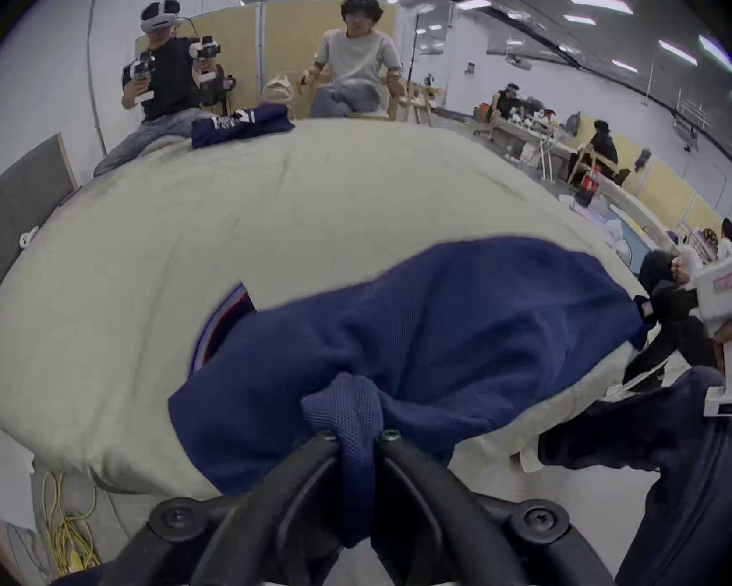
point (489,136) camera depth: 369 centimetres
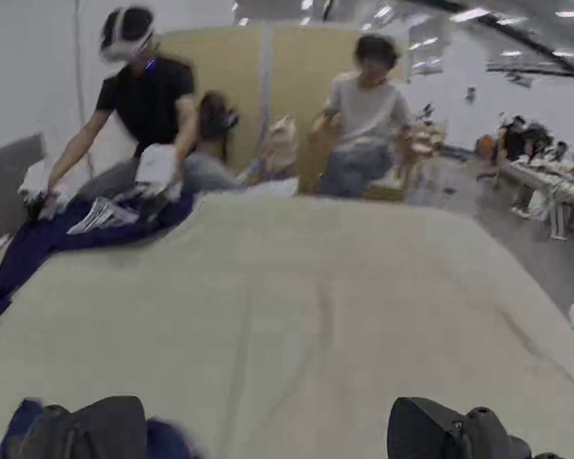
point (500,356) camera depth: 43 centimetres
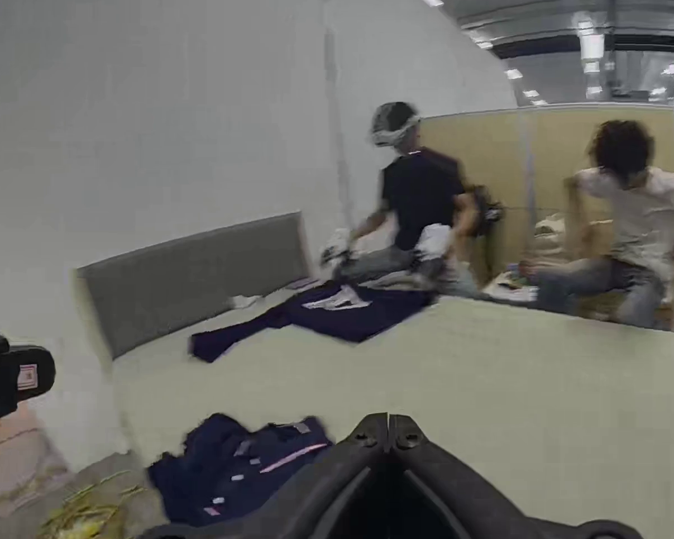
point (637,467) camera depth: 30 centimetres
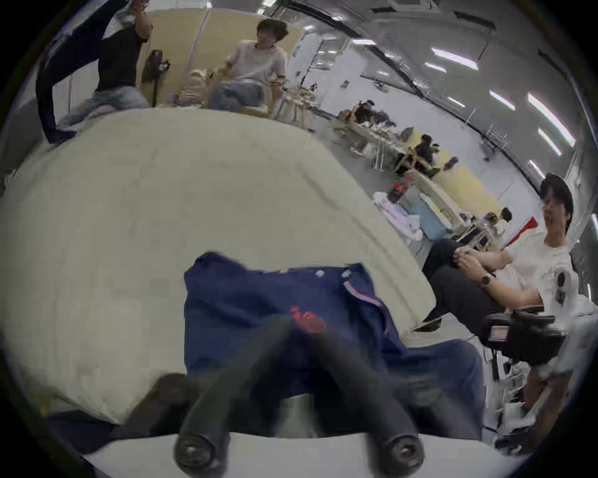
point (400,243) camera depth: 51 centimetres
